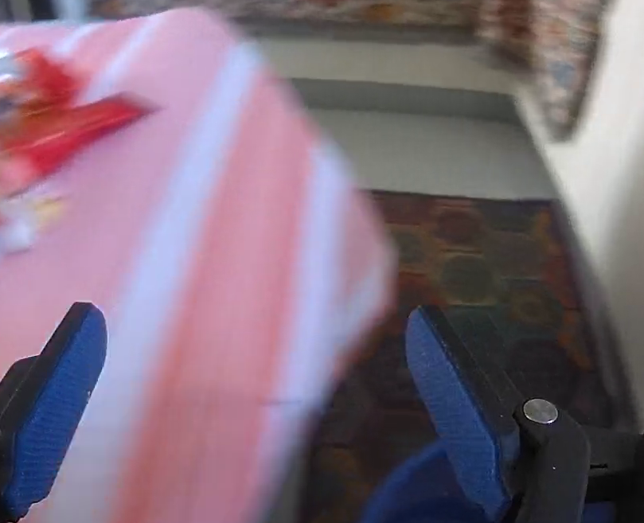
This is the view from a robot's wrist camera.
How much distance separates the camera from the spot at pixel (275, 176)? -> 0.286 metres
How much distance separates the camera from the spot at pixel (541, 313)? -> 0.799 metres
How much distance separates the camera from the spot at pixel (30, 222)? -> 0.246 metres
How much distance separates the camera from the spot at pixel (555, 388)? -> 0.702 metres
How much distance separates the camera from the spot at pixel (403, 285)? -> 0.832 metres
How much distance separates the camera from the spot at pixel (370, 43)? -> 1.028 metres
